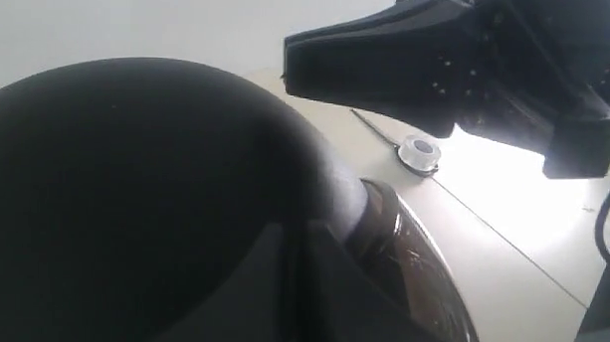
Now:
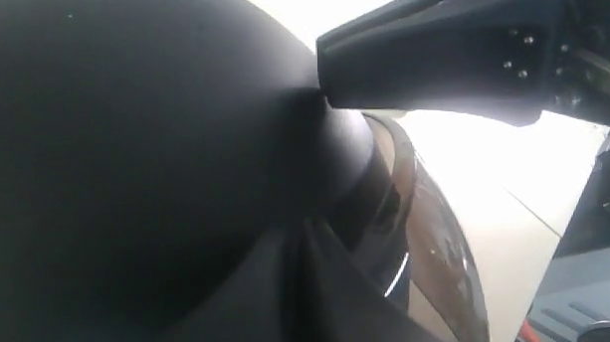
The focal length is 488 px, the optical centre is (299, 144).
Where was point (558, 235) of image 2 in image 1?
[583, 305]
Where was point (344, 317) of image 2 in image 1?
on the gripper
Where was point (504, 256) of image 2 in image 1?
[527, 328]
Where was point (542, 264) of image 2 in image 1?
[568, 337]
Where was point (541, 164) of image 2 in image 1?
[563, 233]
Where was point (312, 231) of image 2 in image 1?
on the gripper
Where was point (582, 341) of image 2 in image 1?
out of view
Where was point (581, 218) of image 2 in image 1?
out of view
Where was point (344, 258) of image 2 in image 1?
on the gripper
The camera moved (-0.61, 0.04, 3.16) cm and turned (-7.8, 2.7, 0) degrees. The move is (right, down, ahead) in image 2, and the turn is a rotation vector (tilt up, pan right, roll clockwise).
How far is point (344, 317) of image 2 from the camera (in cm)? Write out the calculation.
Match in image 1: it moves with the camera, so can't triangulate
Estimated depth: about 7.4 cm
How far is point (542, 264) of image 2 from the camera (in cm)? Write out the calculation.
Match in image 1: (568, 337)
Lens distortion: small
Corrected for the turn = (568, 337) rotated by (7.8, -2.7, 0) degrees = (528, 260)
Parallax in x = 528 - 542 = -14 px
Pixels from centre = 528 - 299 = 229 px
Depth = (focal length * move right - pixels from centre * move ahead) / parallax = (488 * (-0.61) - 229 * 3.16) / (-14) = (-297.68 - 723.64) / (-14) = -1021.32 / (-14) = 73.0 cm
